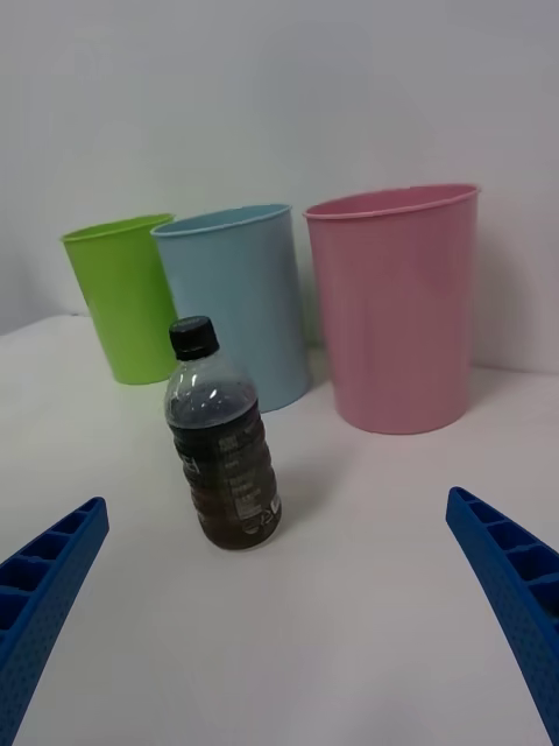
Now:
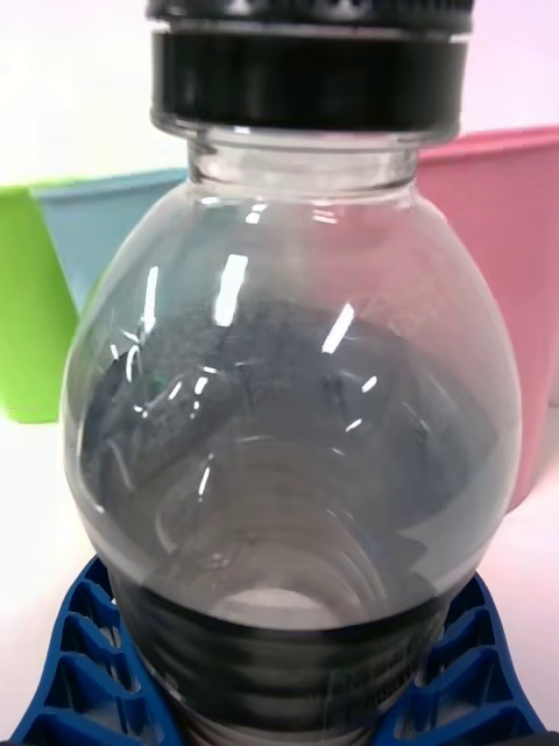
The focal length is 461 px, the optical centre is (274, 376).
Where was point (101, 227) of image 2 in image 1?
[195, 254]
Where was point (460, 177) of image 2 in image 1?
[382, 227]
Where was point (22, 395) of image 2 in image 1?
[130, 365]
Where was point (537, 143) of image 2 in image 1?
[419, 209]
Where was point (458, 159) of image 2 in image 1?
[379, 218]
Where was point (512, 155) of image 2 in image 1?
[407, 215]
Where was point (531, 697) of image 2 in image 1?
[425, 501]
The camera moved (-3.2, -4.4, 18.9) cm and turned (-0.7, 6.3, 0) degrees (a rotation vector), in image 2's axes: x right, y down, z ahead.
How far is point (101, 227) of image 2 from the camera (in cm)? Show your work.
In image 1: (195, 254)
Lens distortion: small
With the camera's turn undone = (195, 254) rotated by (0.7, -6.3, 0) degrees = (141, 245)
Disparity in x = 141 - 101 = 40 px
Pixels from centre = 141 - 274 = -133 px
Depth = (focal length * move right - pixels from centre * move ahead) / disparity = (461 * (-3.2) - (-133) * 18.9) / 40 = (-1475.2 - (-2513.7)) / 40 = 1038.5 / 40 = 26.0 cm
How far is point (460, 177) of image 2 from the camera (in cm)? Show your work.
In image 1: (382, 227)
Lens distortion: small
With the camera's turn undone = (382, 227) rotated by (0.7, -6.3, 0) degrees = (330, 224)
Disparity in x = 330 - 460 = -130 px
Pixels from centre = 330 - 274 = 56 px
Depth = (focal length * move right - pixels from centre * move ahead) / disparity = (461 * (-3.2) - 56 * 18.9) / (-130) = (-1475.2 - 1058.4) / (-130) = -2533.6 / (-130) = 19.5 cm
